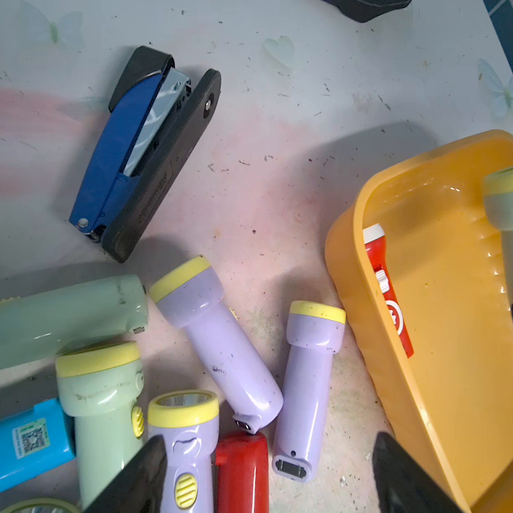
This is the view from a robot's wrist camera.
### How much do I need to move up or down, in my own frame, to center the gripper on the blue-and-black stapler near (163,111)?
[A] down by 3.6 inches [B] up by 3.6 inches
[B] up by 3.6 inches

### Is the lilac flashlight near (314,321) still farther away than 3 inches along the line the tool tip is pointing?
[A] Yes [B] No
[A] Yes

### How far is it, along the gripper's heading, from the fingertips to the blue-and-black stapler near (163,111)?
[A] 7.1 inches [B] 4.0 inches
[A] 7.1 inches

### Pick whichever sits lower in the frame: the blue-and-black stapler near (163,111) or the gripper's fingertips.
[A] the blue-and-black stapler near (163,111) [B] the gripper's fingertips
[B] the gripper's fingertips

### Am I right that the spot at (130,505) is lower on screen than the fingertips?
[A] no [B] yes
[B] yes

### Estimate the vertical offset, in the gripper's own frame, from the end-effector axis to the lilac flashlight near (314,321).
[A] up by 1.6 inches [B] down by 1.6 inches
[B] down by 1.6 inches

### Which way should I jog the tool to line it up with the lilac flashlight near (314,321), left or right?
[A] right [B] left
[A] right

